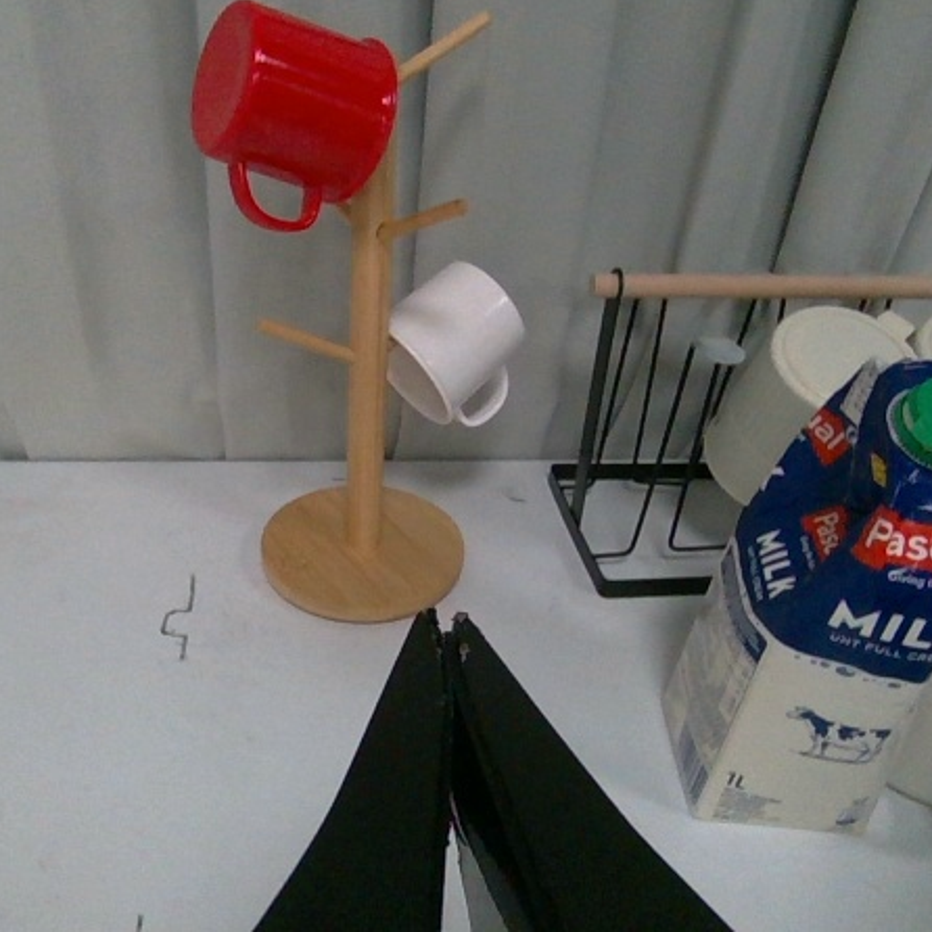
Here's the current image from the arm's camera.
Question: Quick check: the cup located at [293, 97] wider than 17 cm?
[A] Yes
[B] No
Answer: B

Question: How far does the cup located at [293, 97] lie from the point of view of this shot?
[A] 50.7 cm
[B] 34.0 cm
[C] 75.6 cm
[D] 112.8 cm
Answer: B

